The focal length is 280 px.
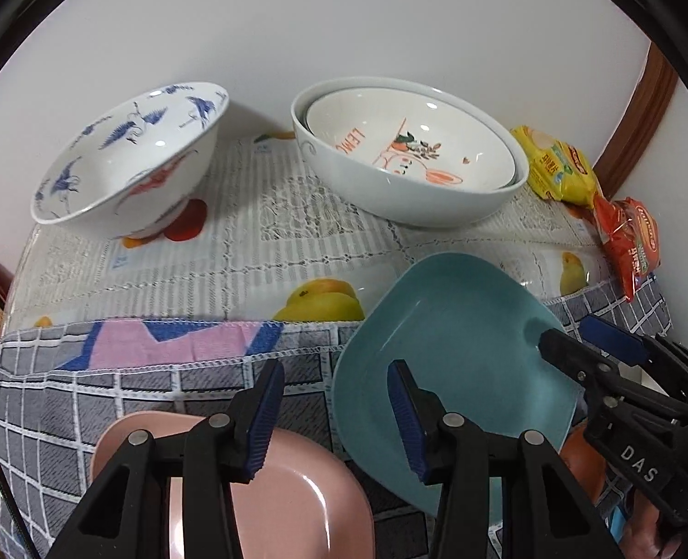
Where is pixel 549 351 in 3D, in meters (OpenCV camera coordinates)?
(0.113, 0.037, 0.122)

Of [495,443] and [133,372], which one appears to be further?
[133,372]

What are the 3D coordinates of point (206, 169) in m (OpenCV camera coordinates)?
(-0.101, -0.083, 0.181)

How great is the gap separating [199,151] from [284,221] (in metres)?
0.08

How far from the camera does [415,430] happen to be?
0.245 ft

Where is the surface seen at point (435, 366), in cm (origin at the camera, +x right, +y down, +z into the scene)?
(5.4, 5.0, 15.3)

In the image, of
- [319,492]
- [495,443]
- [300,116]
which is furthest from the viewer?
[300,116]

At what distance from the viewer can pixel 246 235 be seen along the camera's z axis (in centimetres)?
19.6

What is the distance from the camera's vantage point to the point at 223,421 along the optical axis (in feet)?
0.23

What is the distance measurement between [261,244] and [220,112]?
99 millimetres

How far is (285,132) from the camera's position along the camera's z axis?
0.28m

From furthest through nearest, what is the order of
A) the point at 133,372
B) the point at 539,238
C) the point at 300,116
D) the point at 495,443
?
1. the point at 539,238
2. the point at 300,116
3. the point at 133,372
4. the point at 495,443

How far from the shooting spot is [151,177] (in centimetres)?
12.2

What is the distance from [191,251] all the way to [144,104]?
0.17m

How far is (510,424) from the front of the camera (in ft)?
0.45

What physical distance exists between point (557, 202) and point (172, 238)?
16.62 inches

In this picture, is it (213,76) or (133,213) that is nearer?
(133,213)

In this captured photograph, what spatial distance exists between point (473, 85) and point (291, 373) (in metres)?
0.37

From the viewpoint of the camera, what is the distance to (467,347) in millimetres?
162

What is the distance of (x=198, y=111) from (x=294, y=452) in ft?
0.88

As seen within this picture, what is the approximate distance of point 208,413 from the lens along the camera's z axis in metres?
0.12

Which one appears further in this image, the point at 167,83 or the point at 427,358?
the point at 167,83

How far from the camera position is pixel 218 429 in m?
0.07
